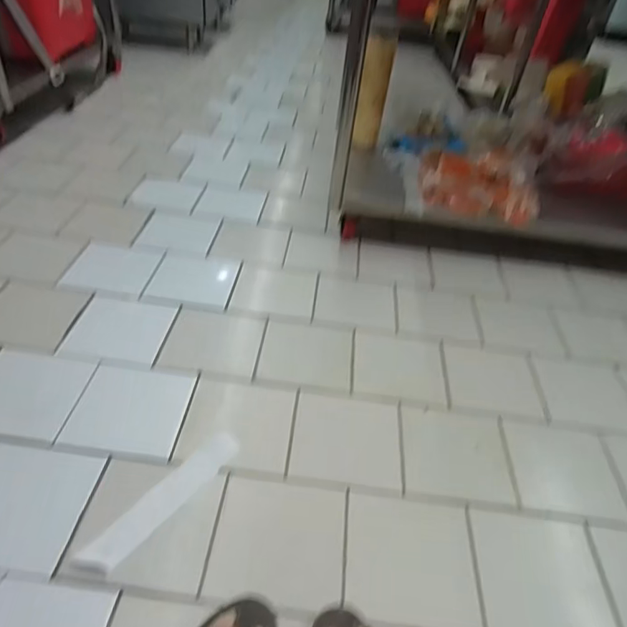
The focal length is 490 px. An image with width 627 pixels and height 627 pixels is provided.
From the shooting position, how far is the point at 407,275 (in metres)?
1.27

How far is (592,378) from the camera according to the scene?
105.9cm

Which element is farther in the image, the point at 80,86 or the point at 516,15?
the point at 516,15

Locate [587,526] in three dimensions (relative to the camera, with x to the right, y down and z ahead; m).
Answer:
(0.449, 0.350, 0.805)

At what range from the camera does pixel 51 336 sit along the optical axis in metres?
0.99

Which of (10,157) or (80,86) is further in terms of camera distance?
(80,86)

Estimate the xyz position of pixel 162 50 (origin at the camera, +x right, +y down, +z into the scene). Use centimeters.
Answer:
(-72.6, -126.2, 235.7)

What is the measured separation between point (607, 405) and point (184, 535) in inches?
33.41

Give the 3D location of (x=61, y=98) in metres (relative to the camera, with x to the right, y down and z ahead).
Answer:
(-0.892, -0.762, 1.736)

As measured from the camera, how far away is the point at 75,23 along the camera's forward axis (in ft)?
5.66

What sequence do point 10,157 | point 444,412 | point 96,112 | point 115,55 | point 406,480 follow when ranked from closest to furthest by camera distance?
point 406,480 < point 444,412 < point 10,157 < point 96,112 < point 115,55

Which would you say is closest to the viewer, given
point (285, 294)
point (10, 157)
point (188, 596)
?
point (188, 596)

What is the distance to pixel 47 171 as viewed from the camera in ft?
4.57

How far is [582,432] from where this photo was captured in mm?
942

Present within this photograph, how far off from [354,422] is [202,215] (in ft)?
2.51

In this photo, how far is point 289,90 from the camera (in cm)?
216.8

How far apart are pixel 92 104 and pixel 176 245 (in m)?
0.89

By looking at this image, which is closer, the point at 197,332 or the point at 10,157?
the point at 197,332

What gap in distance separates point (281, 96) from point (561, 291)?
1.45m

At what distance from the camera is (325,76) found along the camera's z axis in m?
2.33

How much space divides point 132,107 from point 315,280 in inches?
43.88

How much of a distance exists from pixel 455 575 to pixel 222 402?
1.574 ft

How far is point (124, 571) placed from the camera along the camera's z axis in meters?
0.69
